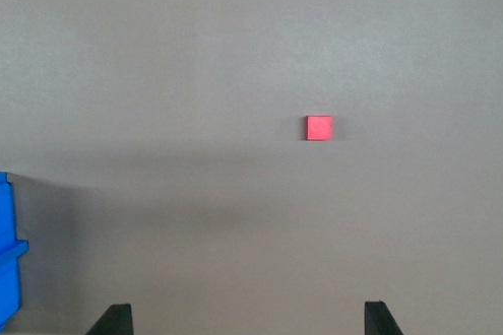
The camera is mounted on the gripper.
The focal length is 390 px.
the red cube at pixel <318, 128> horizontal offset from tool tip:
7.8 centimeters right
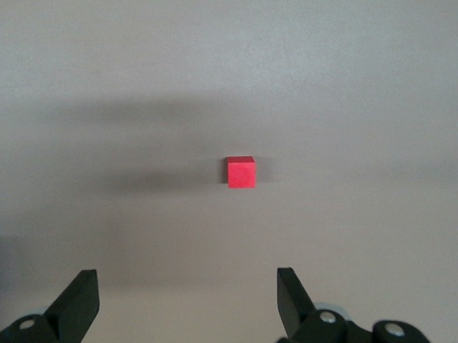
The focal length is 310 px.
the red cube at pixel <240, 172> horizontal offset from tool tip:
5.5 centimeters right
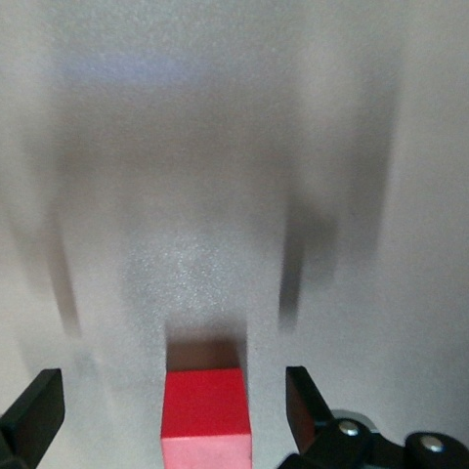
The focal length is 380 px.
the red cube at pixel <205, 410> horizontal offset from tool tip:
1.3 centimeters right
